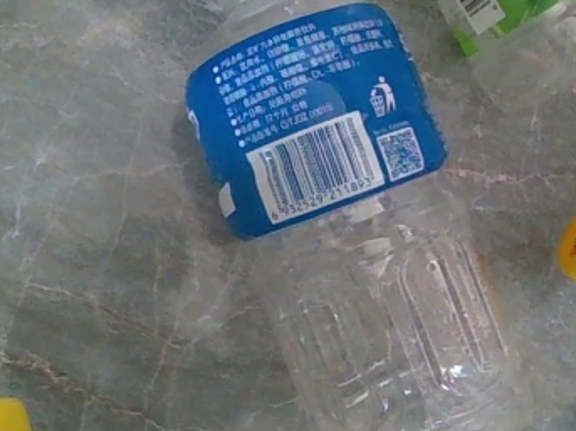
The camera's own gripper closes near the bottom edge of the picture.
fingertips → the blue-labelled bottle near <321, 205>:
6.9cm.
